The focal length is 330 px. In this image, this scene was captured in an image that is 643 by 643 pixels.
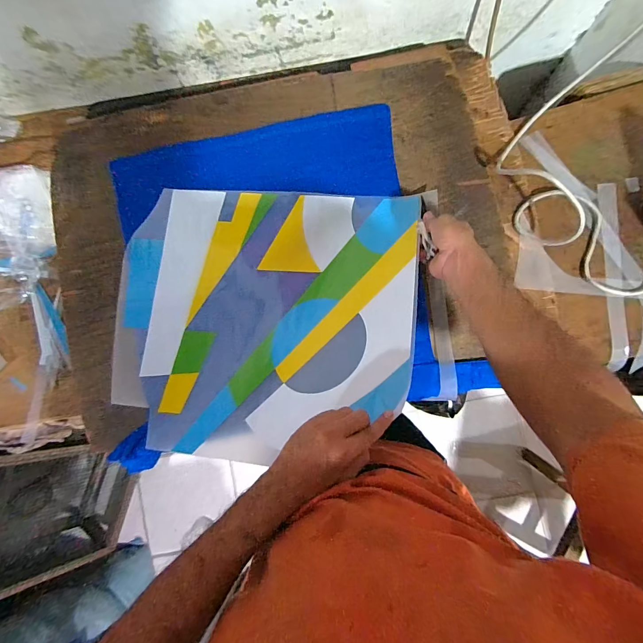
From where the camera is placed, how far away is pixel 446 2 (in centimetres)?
57.8

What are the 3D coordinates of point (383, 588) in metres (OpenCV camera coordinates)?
(0.047, 0.203, 0.250)

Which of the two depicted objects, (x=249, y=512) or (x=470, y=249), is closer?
(x=249, y=512)

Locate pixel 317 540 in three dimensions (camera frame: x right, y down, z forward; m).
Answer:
(-0.004, 0.211, 0.316)

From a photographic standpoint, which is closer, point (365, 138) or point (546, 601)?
point (546, 601)

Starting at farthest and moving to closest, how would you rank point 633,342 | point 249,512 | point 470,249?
point 633,342 → point 470,249 → point 249,512

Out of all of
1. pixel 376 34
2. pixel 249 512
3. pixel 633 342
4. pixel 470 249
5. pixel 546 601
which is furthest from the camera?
pixel 376 34

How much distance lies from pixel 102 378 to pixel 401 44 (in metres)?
0.85

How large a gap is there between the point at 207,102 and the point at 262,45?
0.14 m

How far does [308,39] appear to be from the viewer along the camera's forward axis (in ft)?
1.98

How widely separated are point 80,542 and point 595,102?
2053 mm

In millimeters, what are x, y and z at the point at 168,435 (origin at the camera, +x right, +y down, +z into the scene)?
(-262, 194, 559)

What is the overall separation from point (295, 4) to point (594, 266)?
0.67 metres

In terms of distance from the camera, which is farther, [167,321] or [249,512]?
[167,321]

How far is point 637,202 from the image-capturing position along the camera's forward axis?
1.843 feet

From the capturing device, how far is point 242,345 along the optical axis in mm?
568

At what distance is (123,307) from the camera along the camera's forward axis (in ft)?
1.92

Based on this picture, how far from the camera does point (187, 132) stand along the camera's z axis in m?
0.62

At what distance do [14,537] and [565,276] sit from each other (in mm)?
1689

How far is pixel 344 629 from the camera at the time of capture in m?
0.23

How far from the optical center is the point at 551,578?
20.6cm

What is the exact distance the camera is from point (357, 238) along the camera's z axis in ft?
1.90

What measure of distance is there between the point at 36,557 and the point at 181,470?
1.683ft
